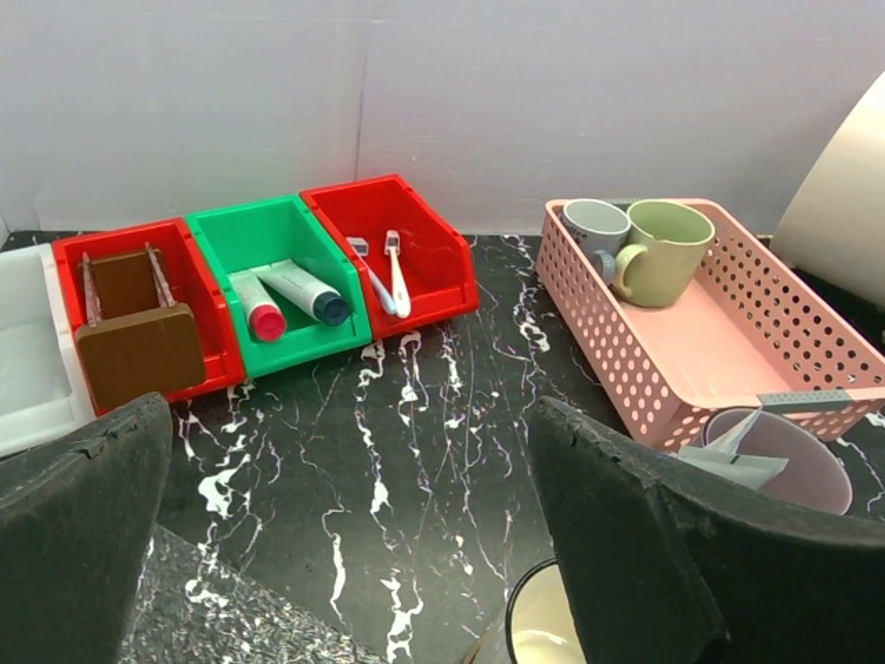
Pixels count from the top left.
The purple cup lies ahead of the gripper tips, along the gripper axis, by 9.2 cm.
In this image, the purple cup sits on the gripper's right.
